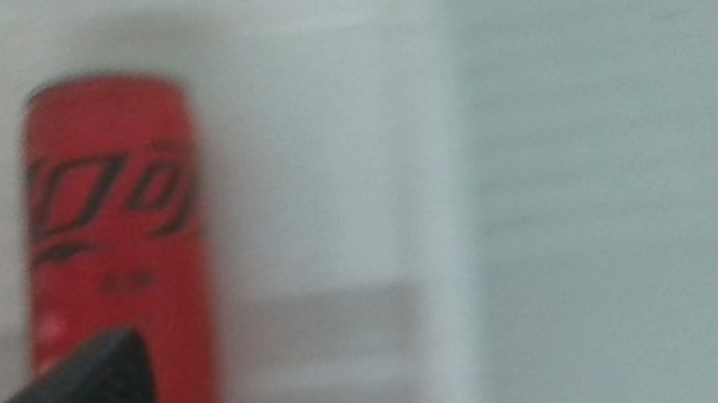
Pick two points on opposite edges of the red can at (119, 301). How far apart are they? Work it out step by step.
True size ~ 5.1 cm
Opposite edges: (31, 308), (213, 295)
Size in pixels = sqrt((213 - 31)**2 + (308 - 295)**2) = 182 px
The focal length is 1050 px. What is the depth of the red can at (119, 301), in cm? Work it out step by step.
Distance from the camera = focal length * true size / size in pixels = 1050 * 5.1 / 182 = 29.4 cm
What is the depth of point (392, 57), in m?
0.39
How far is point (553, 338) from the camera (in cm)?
36.6
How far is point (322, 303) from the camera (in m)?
0.36
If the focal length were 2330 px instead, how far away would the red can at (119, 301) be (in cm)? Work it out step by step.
Distance from the camera = focal length * true size / size in pixels = 2330 * 5.1 / 182 = 65.3 cm
